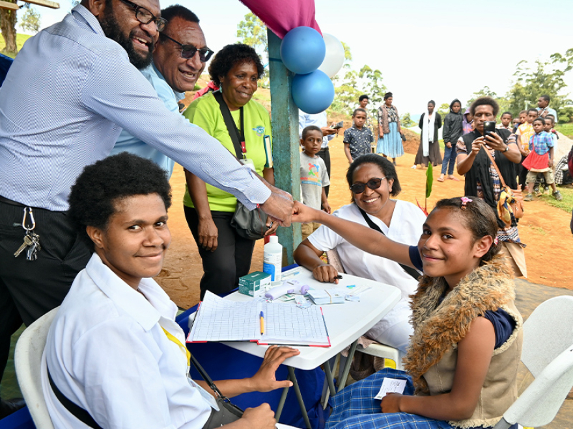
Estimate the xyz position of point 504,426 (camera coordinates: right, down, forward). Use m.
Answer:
(0.70, 0.68, 1.35)

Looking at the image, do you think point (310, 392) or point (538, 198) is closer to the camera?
point (310, 392)

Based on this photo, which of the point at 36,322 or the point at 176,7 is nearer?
the point at 36,322

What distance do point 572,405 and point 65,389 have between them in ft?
10.3

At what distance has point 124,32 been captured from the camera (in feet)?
5.95

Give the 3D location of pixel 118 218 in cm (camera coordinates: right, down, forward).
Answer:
(-49, 1, 124)

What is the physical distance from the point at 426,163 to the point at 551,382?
44.1 feet

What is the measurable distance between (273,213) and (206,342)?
0.72 m

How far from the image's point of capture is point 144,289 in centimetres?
139

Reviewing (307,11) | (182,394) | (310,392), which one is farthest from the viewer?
(307,11)

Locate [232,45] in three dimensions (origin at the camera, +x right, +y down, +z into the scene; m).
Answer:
(-0.39, -1.23, 3.06)

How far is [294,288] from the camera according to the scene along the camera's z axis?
2.21 meters

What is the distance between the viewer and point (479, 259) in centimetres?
173

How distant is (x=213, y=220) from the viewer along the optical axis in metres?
3.00

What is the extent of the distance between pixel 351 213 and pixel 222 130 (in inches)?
42.4

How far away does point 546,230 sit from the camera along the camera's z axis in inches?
324

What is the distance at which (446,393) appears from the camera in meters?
1.50

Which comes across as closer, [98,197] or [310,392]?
[98,197]

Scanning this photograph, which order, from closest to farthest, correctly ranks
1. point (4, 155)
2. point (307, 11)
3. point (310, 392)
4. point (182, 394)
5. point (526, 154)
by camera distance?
1. point (182, 394)
2. point (4, 155)
3. point (310, 392)
4. point (307, 11)
5. point (526, 154)

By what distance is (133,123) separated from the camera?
1649 mm

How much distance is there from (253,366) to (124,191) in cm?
138

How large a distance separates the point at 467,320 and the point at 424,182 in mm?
11737

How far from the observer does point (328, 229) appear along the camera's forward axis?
106 inches
